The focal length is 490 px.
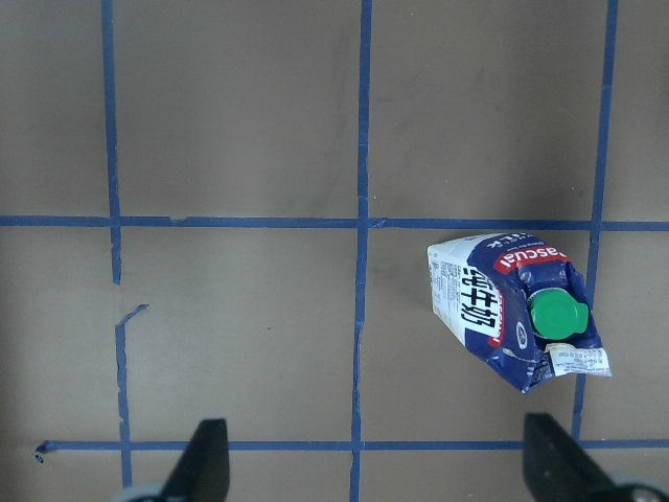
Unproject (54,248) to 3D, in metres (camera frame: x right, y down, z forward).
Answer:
(-0.281, -0.003, 0.483)

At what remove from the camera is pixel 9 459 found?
20.27 inches

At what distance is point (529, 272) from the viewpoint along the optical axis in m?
0.321

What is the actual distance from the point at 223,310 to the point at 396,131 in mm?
250

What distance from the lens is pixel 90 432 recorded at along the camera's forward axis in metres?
0.512

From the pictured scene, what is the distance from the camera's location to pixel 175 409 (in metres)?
0.511

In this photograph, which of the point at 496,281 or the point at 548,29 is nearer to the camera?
the point at 496,281

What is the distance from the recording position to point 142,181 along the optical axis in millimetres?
476

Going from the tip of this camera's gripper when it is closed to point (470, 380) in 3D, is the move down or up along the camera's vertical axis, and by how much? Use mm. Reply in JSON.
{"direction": "down", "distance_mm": 79}

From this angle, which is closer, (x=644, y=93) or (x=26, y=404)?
(x=644, y=93)

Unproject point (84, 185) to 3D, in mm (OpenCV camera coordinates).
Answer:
(-247, -64, 475)

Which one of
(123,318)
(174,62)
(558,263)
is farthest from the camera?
(123,318)

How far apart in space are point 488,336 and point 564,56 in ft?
0.958

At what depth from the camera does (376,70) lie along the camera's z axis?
46.6 centimetres

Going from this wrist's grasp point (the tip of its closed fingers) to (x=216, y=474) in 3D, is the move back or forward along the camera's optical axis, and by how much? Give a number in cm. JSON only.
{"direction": "back", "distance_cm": 2.9}

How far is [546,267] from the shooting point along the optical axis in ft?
1.055

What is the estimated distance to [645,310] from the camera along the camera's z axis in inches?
20.02

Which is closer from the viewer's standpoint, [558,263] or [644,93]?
[558,263]

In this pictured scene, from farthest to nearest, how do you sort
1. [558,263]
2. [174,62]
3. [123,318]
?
1. [123,318]
2. [174,62]
3. [558,263]

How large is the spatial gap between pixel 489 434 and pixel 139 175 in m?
0.452

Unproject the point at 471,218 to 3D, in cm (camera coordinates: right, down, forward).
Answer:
(13.6, -3.3, 49.0)

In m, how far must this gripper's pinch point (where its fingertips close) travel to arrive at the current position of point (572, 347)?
0.203

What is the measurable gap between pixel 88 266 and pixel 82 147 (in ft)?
0.381

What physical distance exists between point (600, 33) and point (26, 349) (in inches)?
25.71

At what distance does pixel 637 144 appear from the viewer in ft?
1.584

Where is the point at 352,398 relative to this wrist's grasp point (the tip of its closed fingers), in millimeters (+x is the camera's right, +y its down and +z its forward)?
(5, 99, 354)

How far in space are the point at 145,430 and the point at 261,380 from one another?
13.5 centimetres
